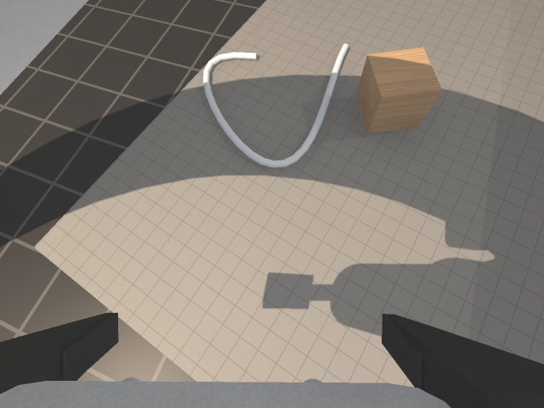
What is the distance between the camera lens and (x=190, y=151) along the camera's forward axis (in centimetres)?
26.8

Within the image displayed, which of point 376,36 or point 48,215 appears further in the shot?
point 376,36

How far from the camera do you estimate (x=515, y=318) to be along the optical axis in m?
0.20

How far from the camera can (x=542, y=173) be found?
0.785 feet

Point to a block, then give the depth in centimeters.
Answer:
(396, 90), 22.2 centimeters

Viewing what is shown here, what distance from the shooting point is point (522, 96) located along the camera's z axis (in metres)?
0.27

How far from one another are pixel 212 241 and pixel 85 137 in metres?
0.17

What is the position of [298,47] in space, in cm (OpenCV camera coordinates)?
(3.0, -17.3, 31.2)

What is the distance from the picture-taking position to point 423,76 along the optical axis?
226 mm

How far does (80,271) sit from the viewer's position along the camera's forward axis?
23.0cm

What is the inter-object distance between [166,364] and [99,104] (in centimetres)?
26.1

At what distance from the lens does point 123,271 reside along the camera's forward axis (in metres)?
0.23

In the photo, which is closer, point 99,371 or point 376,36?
point 99,371

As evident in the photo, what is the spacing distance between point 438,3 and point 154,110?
0.34 m

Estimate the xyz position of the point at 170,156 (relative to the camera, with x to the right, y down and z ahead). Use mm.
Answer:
(-96, -44, 267)

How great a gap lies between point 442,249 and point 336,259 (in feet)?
0.27

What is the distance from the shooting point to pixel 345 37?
314mm

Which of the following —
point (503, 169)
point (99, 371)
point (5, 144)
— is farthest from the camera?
point (5, 144)
